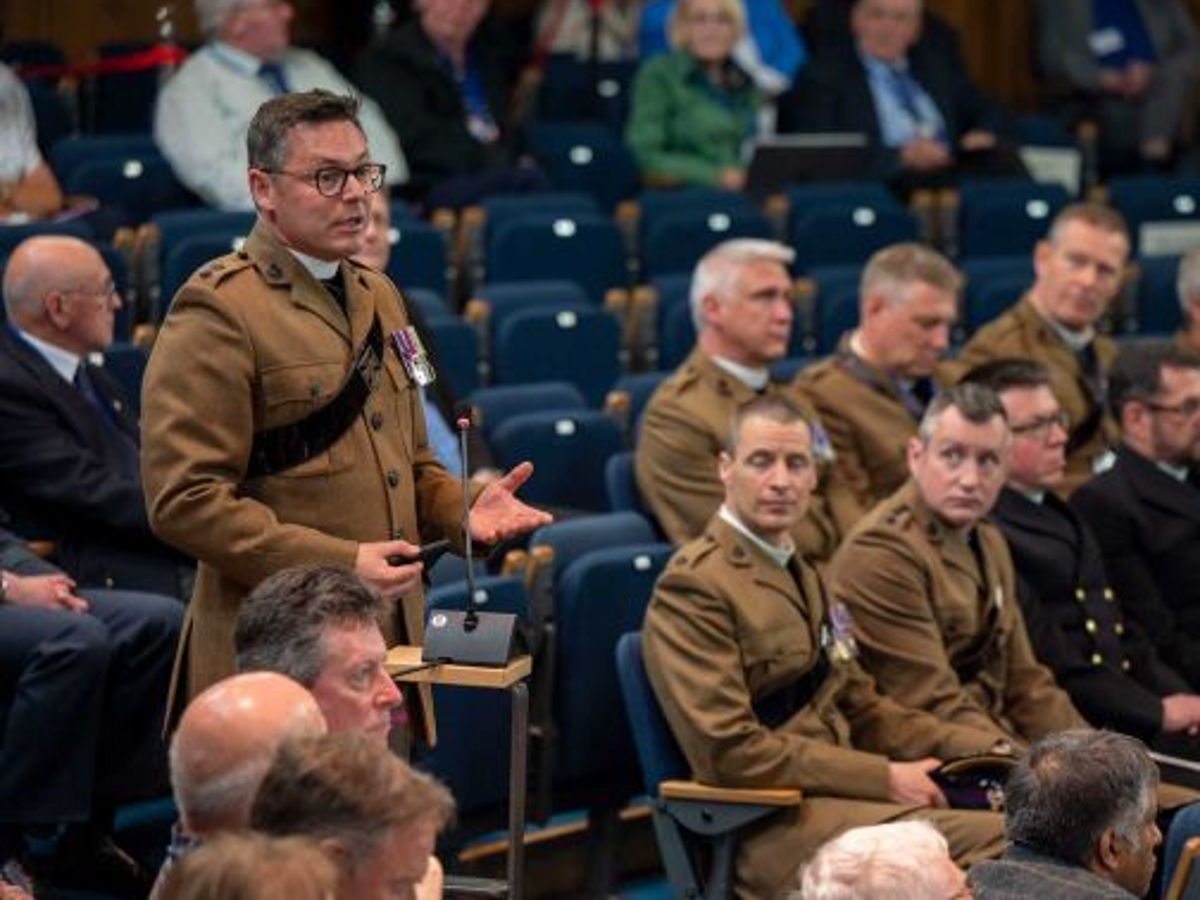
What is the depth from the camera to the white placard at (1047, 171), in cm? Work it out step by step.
Edge pixels: (1020, 159), (1083, 159)
Actual span across the line of sight ≈ 21.0 cm
Span in pixels = 1083 - 1020 = 63 px
Focal length ≈ 5260 px
Depth = focal length × actual span / span in pixels = 5260 × 21.0 / 63 = 1753.3 cm
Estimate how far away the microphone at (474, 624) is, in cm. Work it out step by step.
Edge pixels: (469, 418), (434, 663)
Actual span across the line of sight ≈ 32.3 cm
Span in pixels = √((469 - 434)² + (663 - 418)²) = 247 px
Depth = focal length × actual span / span in pixels = 5260 × 32.3 / 247 = 687.8 cm
